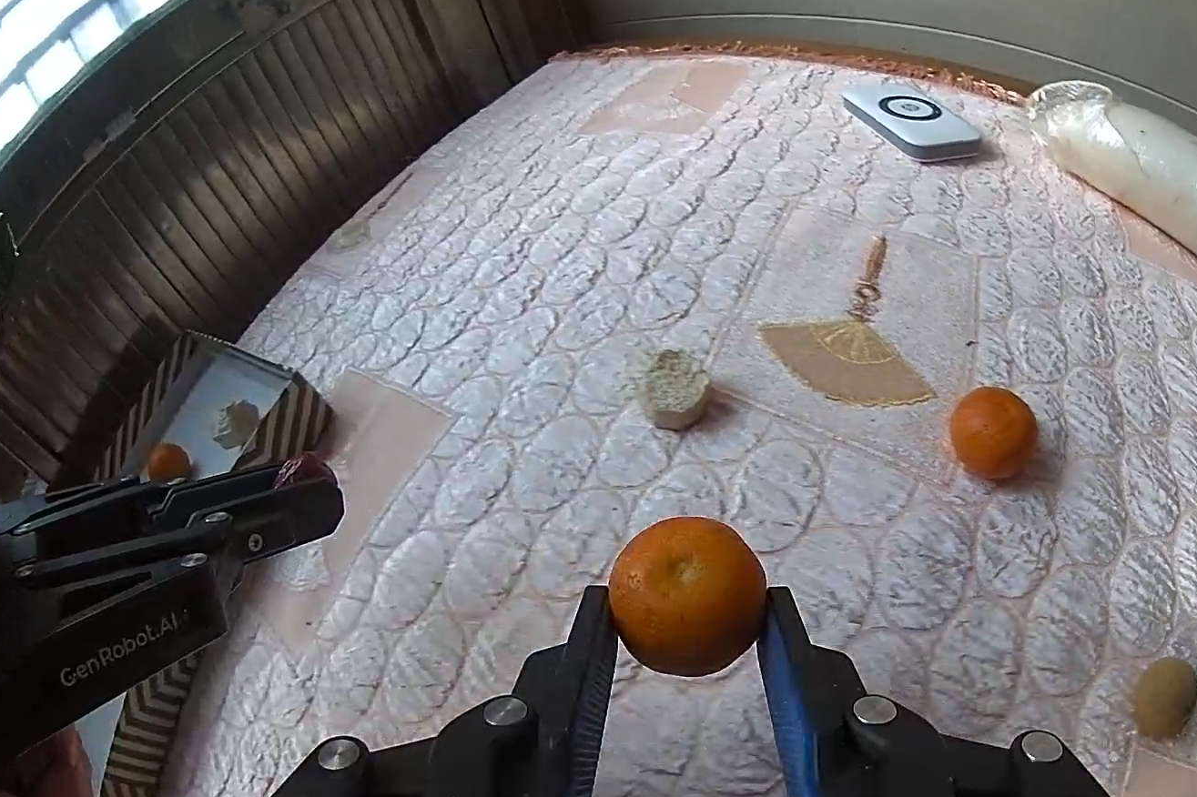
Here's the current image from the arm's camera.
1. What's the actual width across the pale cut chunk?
1.1 in.
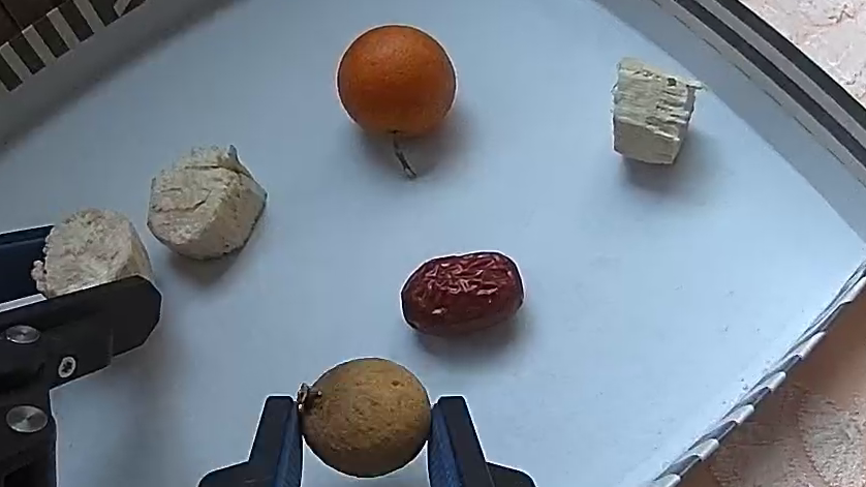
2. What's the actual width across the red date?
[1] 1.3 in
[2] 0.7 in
2
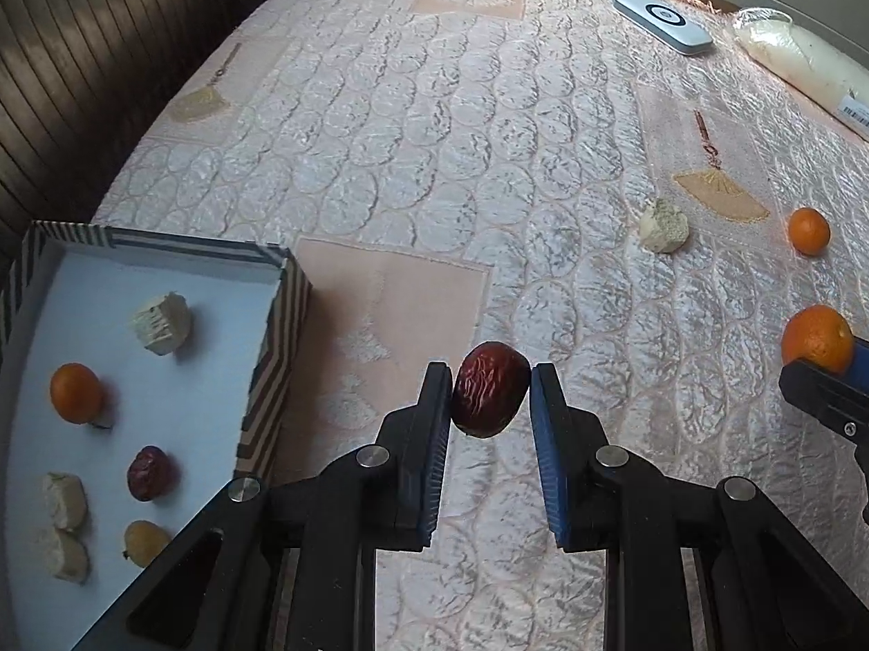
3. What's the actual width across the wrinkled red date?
0.8 in.
